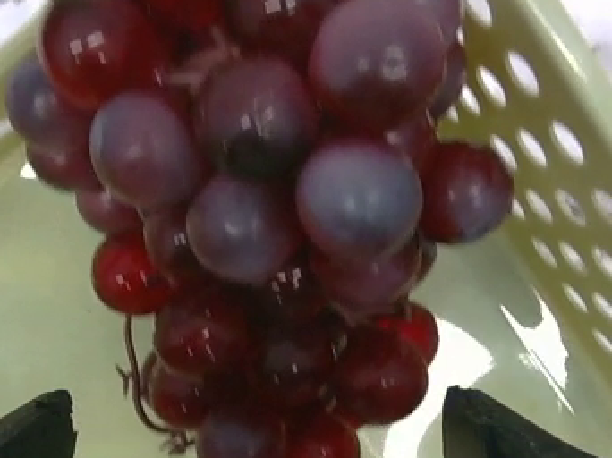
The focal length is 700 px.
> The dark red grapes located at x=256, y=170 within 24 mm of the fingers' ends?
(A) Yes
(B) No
B
